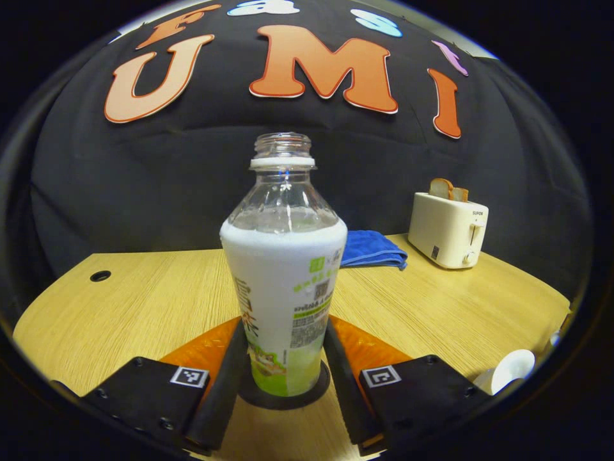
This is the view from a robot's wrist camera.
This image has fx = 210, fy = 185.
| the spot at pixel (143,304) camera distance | 244 millimeters |
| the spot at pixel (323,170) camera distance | 531 millimeters |
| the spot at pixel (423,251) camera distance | 514 millimeters |
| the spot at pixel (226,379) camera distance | 68 millimeters |
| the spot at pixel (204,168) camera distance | 460 millimeters |
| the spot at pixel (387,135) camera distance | 508 millimeters |
